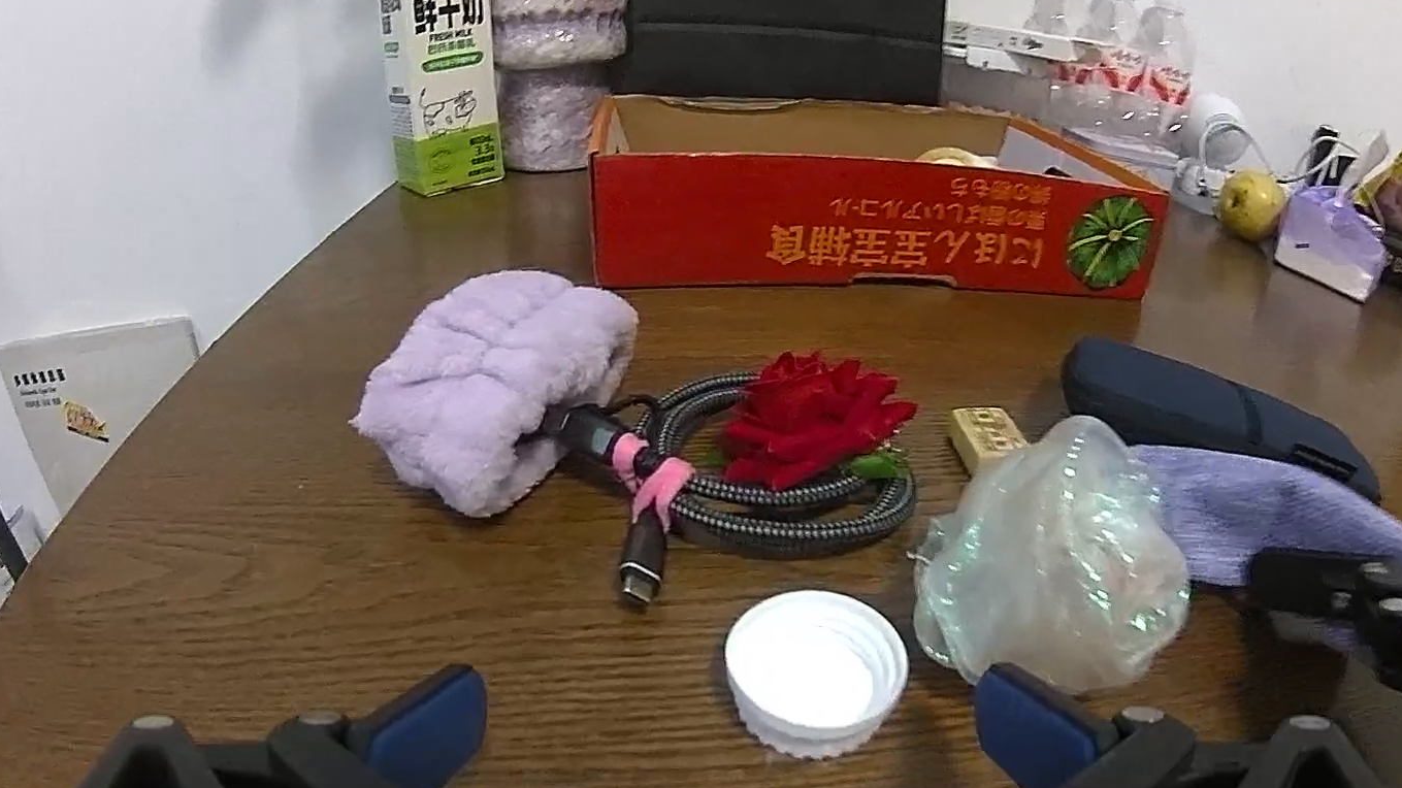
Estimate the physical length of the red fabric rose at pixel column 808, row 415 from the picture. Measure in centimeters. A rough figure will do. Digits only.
6
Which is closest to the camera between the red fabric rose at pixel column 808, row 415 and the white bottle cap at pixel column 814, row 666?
white bottle cap
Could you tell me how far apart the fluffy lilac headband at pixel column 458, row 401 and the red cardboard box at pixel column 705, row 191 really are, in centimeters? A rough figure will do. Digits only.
20
